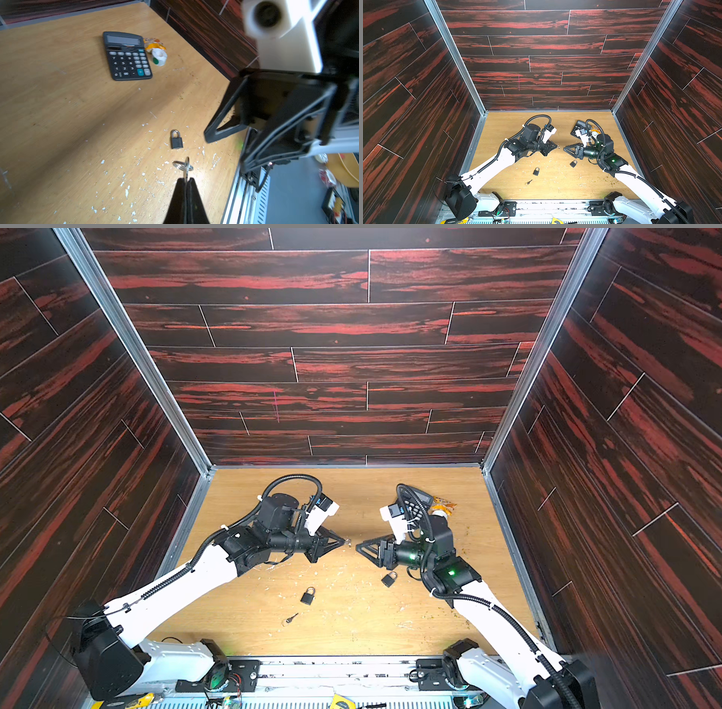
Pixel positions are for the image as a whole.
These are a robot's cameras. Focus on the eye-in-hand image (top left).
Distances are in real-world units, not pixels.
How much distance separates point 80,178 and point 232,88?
0.318 metres

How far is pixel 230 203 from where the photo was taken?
0.350m

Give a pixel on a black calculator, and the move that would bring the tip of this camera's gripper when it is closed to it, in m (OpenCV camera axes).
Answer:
(127, 55), offset (-0.180, -0.223, 0.297)

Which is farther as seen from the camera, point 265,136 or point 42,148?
point 42,148

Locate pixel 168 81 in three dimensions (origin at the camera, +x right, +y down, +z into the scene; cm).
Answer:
(-6.0, -10.8, 44.6)

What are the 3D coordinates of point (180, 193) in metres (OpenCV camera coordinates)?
(-0.003, 0.045, 0.078)

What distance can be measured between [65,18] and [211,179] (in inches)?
24.85

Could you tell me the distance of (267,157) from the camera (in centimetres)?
10.6

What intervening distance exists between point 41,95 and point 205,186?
17.45 inches

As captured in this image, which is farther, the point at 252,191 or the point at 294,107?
the point at 252,191

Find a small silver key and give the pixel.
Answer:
(186, 167)

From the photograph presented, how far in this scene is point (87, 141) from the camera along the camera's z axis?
0.913 ft

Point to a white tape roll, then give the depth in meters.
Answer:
(159, 56), 0.441 meters

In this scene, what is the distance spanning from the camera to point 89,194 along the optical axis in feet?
0.801

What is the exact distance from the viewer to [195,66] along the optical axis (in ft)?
1.789

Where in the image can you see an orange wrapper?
(153,43)

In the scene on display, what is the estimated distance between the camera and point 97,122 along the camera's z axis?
30.1 cm

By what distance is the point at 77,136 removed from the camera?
275 millimetres

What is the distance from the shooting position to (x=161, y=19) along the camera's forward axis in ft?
1.929

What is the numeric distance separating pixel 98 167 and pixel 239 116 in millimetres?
295

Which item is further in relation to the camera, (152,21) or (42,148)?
(152,21)
